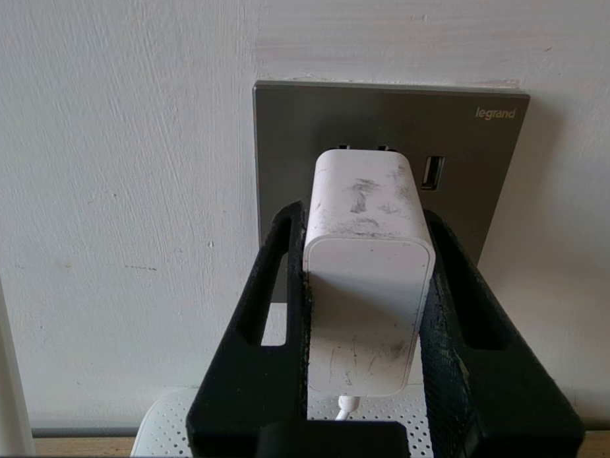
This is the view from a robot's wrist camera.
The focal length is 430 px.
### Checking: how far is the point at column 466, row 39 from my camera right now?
136 millimetres

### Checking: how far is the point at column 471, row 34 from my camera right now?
135 millimetres

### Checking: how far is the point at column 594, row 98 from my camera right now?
148 millimetres

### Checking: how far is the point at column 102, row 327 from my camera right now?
201 millimetres

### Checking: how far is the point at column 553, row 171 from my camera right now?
160 millimetres

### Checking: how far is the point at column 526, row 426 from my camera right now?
61 millimetres

